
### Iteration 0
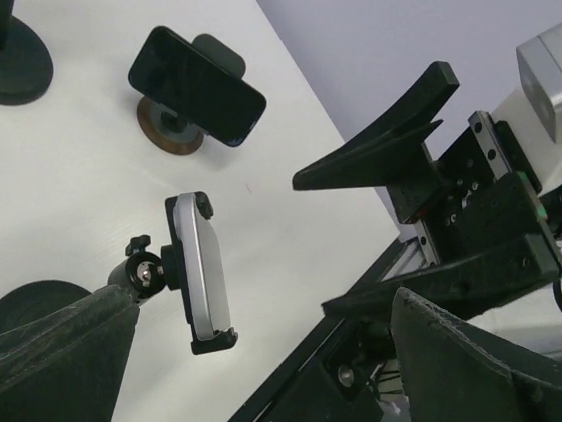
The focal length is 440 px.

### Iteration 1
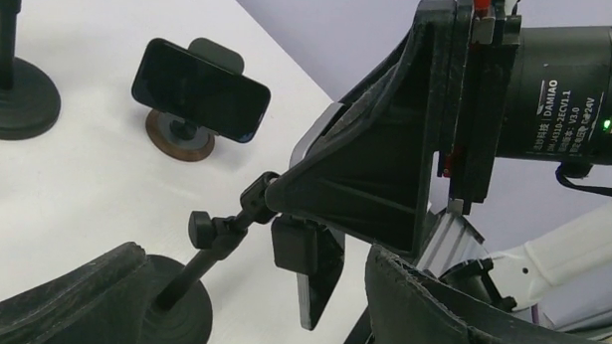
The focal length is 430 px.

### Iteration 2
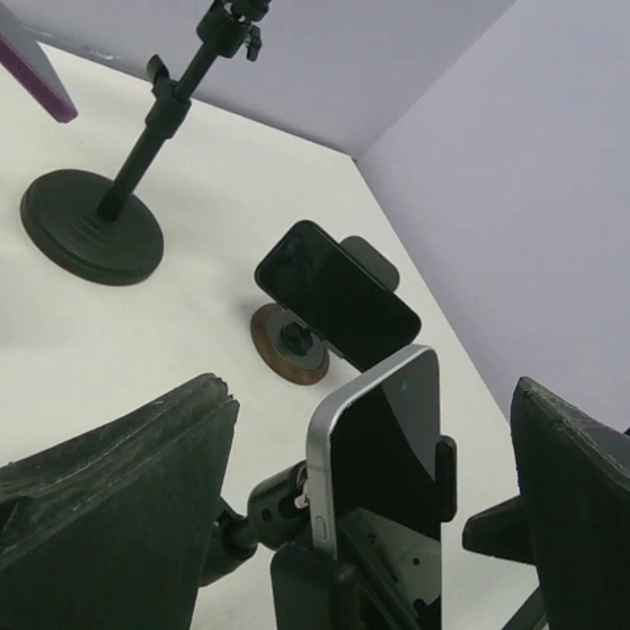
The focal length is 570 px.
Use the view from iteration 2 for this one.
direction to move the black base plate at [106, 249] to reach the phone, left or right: right
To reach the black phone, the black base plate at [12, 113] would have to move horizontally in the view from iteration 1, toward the right.
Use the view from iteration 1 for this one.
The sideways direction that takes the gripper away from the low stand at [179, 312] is right.
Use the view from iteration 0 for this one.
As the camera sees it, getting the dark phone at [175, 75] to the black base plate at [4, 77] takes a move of 16.1 centimeters to the left, 2.0 centimeters down and 4.9 centimeters back.
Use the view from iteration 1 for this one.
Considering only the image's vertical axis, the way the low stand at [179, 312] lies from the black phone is down.
